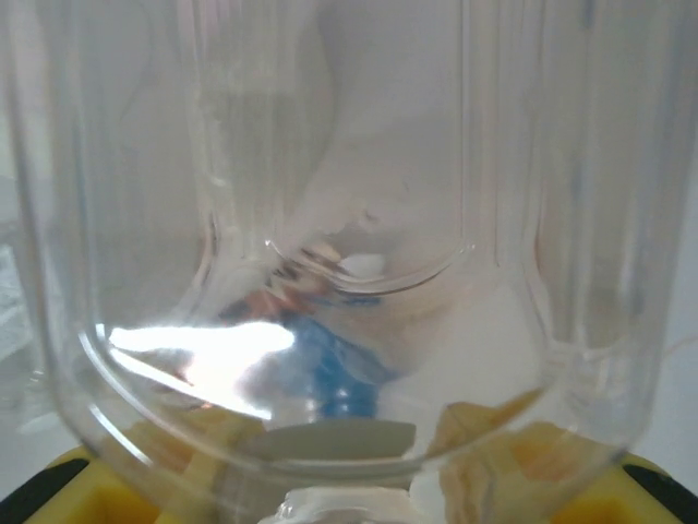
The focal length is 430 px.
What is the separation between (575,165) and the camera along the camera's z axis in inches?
7.88

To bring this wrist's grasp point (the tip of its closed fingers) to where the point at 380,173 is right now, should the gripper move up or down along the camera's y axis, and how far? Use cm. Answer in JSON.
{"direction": "up", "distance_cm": 7.5}

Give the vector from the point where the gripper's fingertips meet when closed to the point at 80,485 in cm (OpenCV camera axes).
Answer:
(-3.7, -0.3, -3.7)

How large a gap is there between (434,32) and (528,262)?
0.374 feet

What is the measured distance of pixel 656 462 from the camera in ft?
0.84

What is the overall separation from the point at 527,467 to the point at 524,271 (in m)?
0.15

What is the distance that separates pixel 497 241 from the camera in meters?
0.21

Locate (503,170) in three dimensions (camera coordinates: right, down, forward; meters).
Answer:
(0.073, -0.043, 0.200)

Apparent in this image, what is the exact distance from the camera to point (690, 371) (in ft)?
0.86

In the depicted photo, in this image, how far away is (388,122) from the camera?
19.7 cm

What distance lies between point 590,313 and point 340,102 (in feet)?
0.51

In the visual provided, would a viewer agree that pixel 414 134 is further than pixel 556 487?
Yes

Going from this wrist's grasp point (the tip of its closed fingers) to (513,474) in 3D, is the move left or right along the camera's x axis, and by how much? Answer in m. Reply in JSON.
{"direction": "right", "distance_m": 0.022}

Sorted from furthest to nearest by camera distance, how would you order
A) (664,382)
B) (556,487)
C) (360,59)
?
(664,382), (360,59), (556,487)

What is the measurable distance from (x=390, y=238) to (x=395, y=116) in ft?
0.18

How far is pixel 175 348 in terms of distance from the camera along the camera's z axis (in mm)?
206

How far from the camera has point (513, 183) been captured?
201 millimetres

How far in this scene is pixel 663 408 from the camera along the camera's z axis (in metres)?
0.26

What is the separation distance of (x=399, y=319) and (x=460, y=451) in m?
0.13

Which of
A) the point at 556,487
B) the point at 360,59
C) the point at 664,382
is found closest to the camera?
the point at 556,487

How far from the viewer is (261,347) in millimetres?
200

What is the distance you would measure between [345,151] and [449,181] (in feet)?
0.17

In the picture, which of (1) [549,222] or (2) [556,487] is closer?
(2) [556,487]

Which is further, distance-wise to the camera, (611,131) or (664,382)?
(664,382)

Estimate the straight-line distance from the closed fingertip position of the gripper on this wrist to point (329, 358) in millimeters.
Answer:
102

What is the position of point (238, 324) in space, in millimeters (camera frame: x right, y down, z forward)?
(-52, 30, 205)

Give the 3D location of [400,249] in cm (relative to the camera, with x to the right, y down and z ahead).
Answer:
(2.6, -0.6, 20.5)
